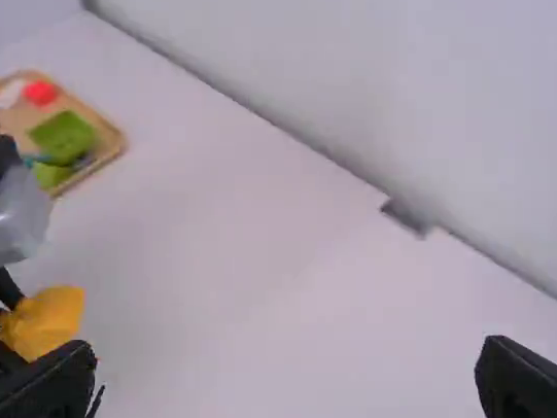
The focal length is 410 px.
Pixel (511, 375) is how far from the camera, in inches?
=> Its depth is about 3.1 inches.
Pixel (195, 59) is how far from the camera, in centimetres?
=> Depth: 69.4 centimetres.
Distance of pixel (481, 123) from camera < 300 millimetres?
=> Nope.
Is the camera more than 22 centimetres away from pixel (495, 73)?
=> Yep.
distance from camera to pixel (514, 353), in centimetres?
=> Roughly 8.0 centimetres.
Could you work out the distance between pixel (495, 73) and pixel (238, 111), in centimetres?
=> My estimate is 36.9 centimetres.
